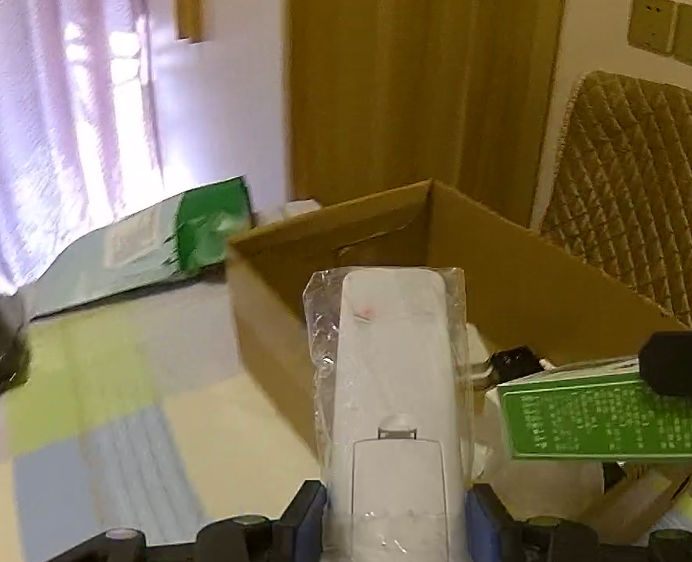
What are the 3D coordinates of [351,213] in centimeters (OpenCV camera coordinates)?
(0.4, -5.7, 49.8)

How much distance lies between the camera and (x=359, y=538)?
0.135 metres

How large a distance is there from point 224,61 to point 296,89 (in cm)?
25.1

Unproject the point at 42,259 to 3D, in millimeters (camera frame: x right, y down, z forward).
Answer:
(-821, -79, 1436)

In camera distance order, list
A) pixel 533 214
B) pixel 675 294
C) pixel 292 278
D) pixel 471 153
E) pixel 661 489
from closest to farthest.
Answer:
pixel 661 489, pixel 292 278, pixel 675 294, pixel 471 153, pixel 533 214

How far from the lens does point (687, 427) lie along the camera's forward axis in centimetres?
14.2

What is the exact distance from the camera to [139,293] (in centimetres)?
61.3

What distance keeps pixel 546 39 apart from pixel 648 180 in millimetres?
307

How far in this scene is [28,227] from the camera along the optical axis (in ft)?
4.510

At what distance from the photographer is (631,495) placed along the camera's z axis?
0.832 feet

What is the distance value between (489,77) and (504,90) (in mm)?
43

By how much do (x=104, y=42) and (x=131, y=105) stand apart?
18.0cm

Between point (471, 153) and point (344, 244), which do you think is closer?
point (344, 244)

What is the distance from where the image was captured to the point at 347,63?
73.5 centimetres

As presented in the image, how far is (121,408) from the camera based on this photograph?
0.468 metres

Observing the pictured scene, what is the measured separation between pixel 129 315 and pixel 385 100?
17.75 inches

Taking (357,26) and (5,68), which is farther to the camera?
(5,68)

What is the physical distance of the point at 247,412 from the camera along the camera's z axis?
466 mm

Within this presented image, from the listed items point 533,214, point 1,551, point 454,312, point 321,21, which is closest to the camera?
point 454,312

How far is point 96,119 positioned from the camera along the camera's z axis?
4.381ft

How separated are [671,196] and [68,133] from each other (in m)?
1.312

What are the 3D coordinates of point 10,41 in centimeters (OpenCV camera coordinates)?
(-79.6, -58.3, 113.8)
